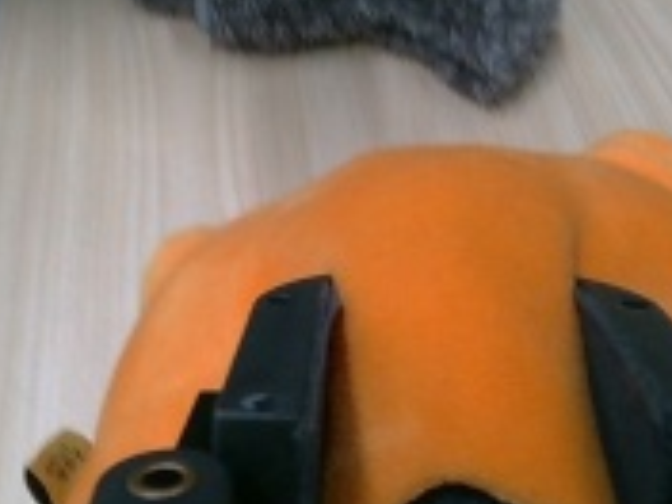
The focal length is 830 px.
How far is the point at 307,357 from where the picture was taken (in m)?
0.080

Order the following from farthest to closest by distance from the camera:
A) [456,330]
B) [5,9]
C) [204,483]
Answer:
[5,9]
[456,330]
[204,483]

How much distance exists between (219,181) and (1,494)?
10.4 centimetres

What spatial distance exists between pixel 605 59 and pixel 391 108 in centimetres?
7.2

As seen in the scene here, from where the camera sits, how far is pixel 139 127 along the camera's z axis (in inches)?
10.40

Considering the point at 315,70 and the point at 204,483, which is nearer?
the point at 204,483

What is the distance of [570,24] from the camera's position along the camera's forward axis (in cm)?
27.8

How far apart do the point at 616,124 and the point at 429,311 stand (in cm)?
18.1

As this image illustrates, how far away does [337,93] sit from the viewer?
0.875 ft

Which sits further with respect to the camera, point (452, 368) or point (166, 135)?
point (166, 135)

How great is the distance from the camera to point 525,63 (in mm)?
251

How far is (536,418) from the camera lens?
8.3cm

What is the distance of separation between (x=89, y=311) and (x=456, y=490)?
0.541ft

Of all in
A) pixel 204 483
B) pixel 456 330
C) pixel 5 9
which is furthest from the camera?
pixel 5 9

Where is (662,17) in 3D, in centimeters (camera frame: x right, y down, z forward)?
(11.0, -7.9, 27.7)

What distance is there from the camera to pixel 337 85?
0.881 ft

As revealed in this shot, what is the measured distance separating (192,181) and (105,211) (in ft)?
0.088

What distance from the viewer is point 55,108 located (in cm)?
27.2

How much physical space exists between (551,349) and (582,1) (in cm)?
22.6

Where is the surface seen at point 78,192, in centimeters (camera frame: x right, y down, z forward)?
(-7.6, -1.7, 24.9)

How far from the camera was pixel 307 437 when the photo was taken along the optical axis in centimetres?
6.9

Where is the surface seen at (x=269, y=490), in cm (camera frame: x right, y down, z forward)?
(-0.6, 2.0, 7.0)
